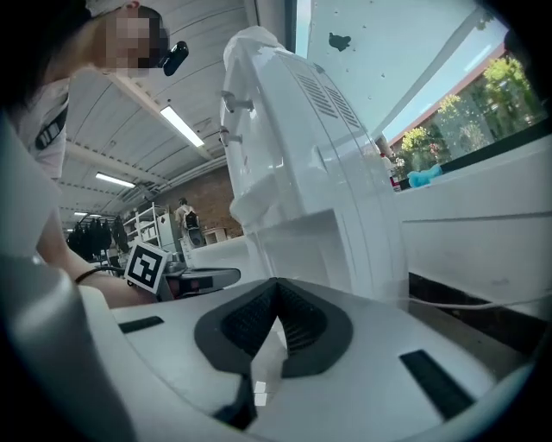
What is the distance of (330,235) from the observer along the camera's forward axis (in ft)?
0.46

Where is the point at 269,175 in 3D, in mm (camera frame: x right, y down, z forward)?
(-9, -44, 140)

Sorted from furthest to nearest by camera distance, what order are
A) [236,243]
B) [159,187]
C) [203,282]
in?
[159,187] > [236,243] > [203,282]

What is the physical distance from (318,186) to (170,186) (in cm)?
511.2

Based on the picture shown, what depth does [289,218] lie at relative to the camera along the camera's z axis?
0.428ft

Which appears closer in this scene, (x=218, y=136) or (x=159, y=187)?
(x=218, y=136)

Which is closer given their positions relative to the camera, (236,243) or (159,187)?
(236,243)

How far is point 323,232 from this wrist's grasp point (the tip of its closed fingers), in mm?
81

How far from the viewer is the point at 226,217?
369.0 cm

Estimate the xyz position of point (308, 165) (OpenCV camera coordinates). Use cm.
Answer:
(3.1, -5.2, 12.7)

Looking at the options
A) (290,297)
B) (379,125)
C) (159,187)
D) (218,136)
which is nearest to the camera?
(290,297)

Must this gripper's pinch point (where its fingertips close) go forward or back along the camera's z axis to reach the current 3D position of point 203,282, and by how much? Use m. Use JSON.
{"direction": "forward", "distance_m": 0.056}

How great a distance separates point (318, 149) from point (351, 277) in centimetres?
15.2

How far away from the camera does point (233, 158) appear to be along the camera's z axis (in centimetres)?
35.7

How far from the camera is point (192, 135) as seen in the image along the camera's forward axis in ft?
7.06

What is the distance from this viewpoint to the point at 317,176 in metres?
0.13

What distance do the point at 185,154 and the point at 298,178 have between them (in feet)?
13.87

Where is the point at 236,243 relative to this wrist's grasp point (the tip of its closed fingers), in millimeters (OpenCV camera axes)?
(-126, 39, 299)

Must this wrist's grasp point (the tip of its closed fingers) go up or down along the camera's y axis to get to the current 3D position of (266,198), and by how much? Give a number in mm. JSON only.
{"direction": "up", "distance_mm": 74}

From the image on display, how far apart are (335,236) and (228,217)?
387.0cm

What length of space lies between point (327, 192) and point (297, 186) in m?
0.04

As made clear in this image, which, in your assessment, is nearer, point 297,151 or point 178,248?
point 297,151

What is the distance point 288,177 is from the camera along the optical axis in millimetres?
120

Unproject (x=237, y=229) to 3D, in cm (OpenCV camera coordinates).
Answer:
(-117.0, 39.5, 366.7)

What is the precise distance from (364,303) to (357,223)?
0.11 metres

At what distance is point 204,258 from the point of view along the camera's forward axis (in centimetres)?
44.8

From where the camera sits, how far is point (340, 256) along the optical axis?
0.443 ft
